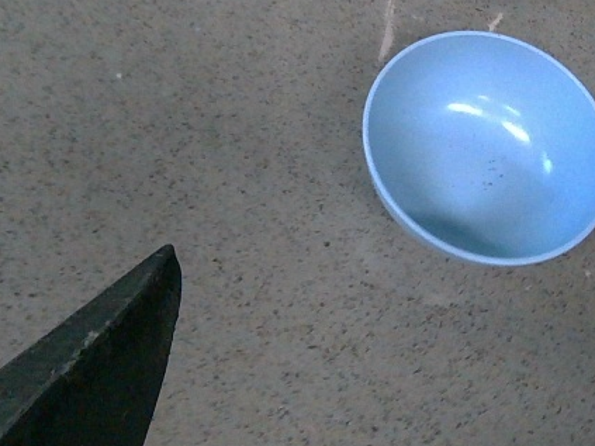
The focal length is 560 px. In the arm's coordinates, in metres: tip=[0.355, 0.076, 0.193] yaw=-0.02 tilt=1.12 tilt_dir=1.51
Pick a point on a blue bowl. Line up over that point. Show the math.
Blue bowl: at (490, 148)
Spot straight below the gripper: (323, 427)
Error right in the picture ≈ 0.092 m
Error up in the picture ≈ 0.154 m
Picture right, in the arm's axes = (cos(yaw), sin(yaw)) = (cos(-0.02), sin(-0.02)) = (1.000, -0.020)
Picture up, in the arm's axes = (-sin(yaw), cos(yaw)) = (0.020, 1.000)
Move = error right × picture right + error up × picture up = 0.092 × (1.000, -0.020) + 0.154 × (0.020, 1.000) = (0.095, 0.152) m
Target = tip + move = (0.355, 0.076) + (0.095, 0.152) = (0.450, 0.228) m
Distance to move = √(0.095² + 0.152²) = 0.179 m
Already lined up (within 0.02 m)? 0.179 ≥ 0.02, so no
